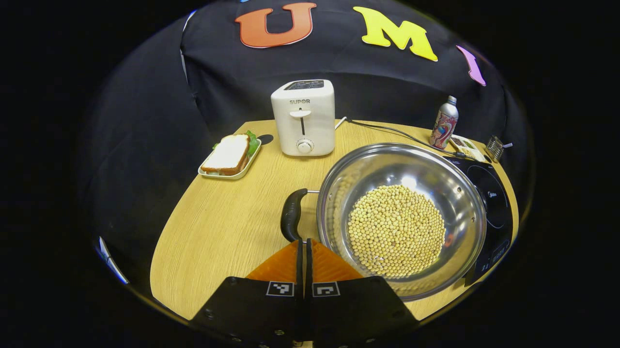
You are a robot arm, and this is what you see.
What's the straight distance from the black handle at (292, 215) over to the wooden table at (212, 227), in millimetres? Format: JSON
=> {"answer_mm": 168}
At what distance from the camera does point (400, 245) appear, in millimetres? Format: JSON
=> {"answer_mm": 175}
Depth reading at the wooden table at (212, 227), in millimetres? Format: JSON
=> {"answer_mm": 217}
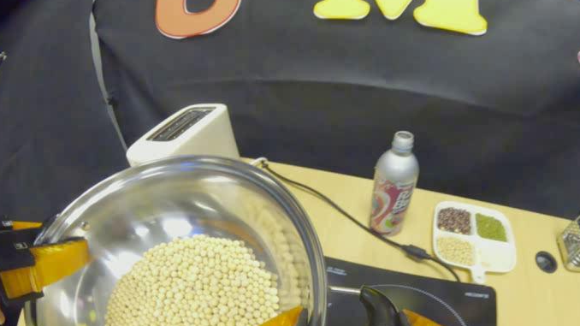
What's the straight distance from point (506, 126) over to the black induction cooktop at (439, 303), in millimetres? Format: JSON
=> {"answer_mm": 457}
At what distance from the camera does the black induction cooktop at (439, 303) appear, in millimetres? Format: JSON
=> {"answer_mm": 254}
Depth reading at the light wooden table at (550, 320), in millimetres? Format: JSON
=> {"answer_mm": 197}
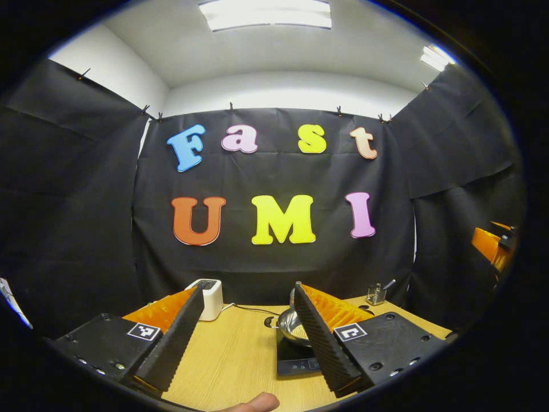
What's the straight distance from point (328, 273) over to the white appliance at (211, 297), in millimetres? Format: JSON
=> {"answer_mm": 629}
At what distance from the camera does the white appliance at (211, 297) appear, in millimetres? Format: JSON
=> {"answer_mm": 565}
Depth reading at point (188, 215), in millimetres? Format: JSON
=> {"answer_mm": 922}
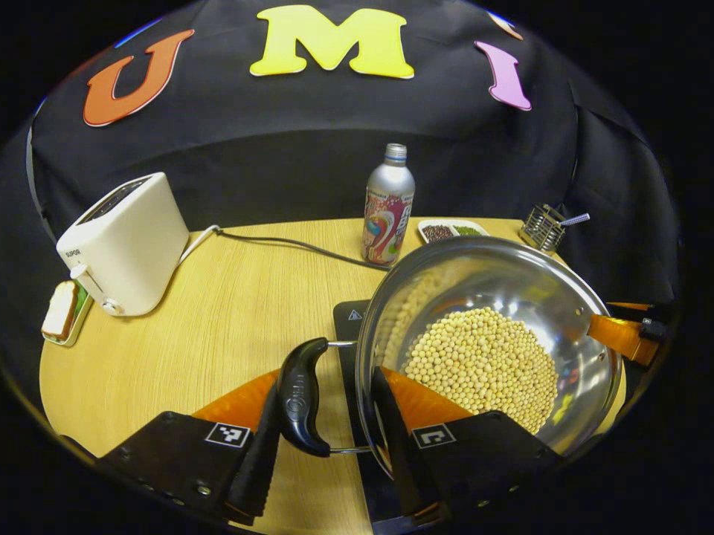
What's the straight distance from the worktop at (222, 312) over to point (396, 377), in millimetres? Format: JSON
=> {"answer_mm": 232}
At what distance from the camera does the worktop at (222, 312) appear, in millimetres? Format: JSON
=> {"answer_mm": 255}
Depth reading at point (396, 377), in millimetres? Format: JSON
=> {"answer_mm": 121}
